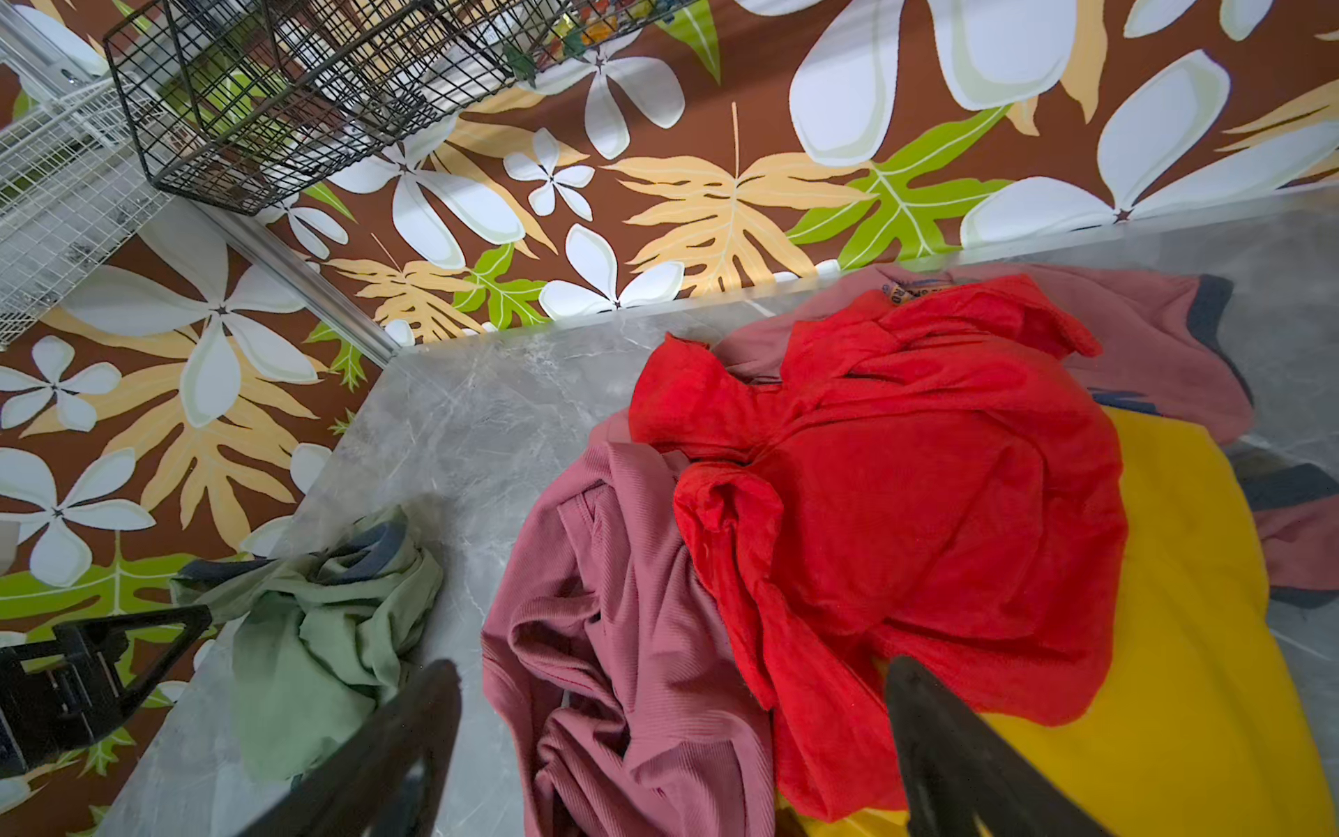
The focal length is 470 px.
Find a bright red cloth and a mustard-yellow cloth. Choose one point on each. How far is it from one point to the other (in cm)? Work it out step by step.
Bright red cloth: pixel (899, 513), depth ≈ 23.1 cm
Mustard-yellow cloth: pixel (1188, 754), depth ≈ 19.8 cm
Gap in the image plane ≈ 13.8 cm
Depth gap = 23.1 - 19.8 = 3.3 cm
Distance = √(gap in the image plane² + depth gap²) = √(13.8² + 3.3²) = 14.2 cm
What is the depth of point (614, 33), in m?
0.248
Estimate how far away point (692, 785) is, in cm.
22.8
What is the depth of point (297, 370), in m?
0.723
